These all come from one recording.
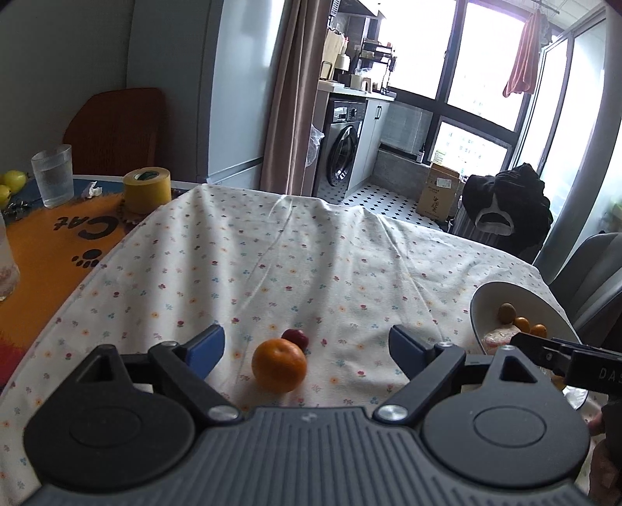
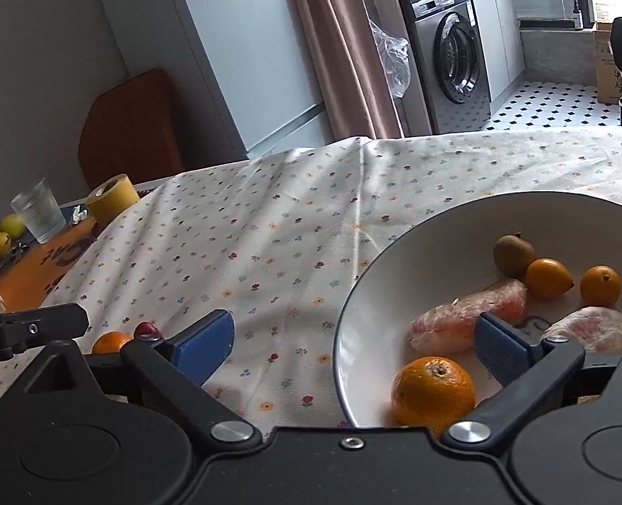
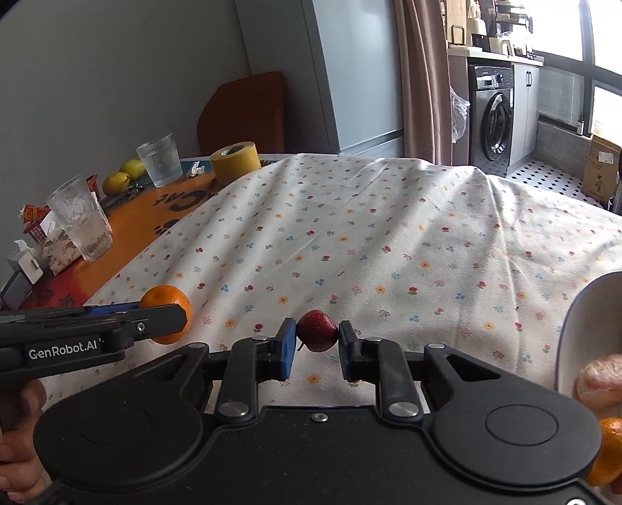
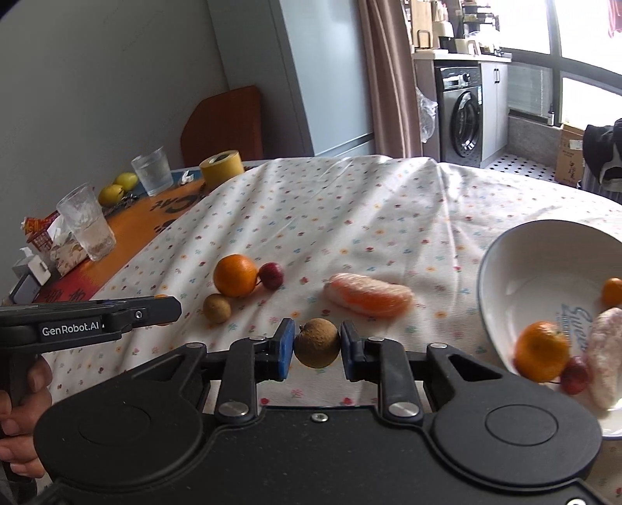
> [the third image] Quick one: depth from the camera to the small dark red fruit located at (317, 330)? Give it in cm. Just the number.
13
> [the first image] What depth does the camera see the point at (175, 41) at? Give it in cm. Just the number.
69
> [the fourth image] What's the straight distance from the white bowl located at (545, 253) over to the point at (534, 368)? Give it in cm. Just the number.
13
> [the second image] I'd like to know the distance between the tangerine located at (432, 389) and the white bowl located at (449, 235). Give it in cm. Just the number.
12
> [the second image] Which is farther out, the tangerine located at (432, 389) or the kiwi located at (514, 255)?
kiwi
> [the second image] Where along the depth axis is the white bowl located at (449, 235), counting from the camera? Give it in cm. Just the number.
25
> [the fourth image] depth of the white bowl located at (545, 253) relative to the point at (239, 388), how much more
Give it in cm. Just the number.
14
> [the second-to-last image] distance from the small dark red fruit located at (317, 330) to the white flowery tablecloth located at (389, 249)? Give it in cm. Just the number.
14
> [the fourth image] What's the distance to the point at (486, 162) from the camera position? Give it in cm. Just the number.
193
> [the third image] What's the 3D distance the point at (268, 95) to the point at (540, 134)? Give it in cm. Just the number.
234
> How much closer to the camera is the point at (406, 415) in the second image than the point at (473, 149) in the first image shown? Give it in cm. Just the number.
213
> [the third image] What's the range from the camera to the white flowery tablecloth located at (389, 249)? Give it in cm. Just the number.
25
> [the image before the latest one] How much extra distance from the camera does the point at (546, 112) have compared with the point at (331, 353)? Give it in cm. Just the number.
150
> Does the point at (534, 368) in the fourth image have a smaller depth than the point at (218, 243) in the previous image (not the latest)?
yes
